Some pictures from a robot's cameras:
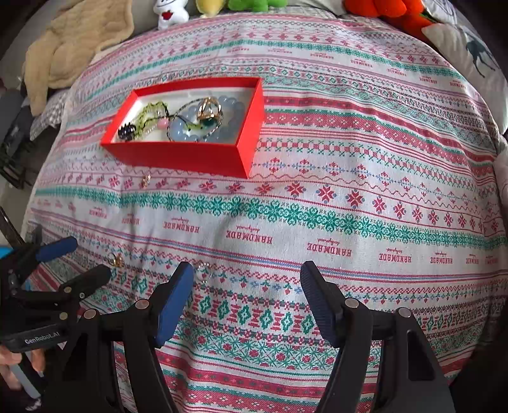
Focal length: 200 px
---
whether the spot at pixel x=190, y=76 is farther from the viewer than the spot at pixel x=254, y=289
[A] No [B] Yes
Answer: B
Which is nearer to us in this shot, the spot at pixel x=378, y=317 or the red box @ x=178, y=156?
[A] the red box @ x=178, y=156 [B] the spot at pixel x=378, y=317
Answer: B
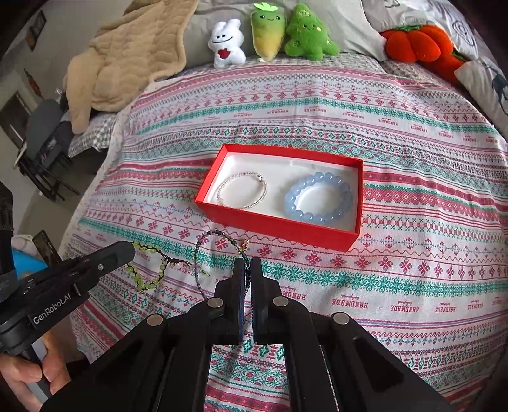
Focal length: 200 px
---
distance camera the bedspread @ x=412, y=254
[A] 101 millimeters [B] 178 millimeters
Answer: B
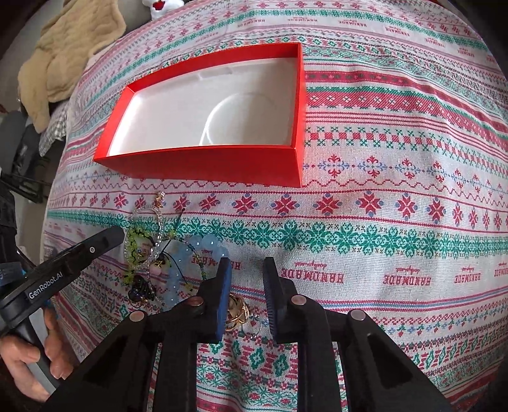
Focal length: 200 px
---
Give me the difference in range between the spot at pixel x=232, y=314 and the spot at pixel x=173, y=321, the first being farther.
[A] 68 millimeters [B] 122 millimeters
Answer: A
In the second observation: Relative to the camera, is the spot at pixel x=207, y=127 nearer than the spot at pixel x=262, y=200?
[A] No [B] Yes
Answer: A
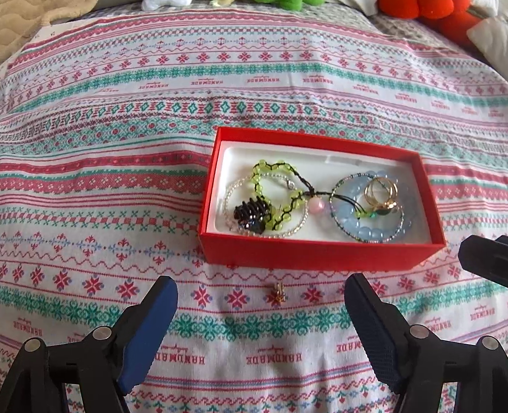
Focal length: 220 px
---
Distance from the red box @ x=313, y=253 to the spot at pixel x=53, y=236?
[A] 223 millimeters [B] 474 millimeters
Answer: A
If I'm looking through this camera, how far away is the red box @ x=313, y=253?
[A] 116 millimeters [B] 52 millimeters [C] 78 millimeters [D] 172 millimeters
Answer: D
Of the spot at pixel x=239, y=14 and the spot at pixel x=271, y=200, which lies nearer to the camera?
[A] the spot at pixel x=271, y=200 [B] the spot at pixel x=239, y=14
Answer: A
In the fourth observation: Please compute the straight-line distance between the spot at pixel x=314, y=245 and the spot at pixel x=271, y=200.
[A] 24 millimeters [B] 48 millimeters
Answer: B
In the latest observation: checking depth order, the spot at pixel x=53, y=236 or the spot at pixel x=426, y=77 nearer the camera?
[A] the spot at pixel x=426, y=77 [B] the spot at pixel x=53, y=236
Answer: B
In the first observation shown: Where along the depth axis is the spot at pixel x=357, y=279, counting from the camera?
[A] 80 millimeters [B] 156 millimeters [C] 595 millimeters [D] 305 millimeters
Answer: B
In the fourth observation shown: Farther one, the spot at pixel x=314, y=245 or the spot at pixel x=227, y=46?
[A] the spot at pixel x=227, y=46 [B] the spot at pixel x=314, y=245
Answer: A
